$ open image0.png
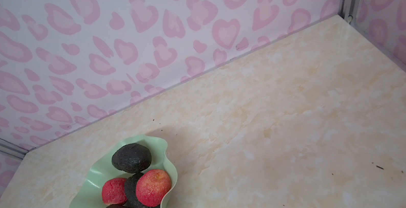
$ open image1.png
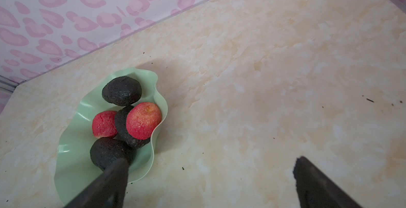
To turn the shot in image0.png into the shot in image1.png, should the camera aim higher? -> no
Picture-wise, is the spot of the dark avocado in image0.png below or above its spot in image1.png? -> below
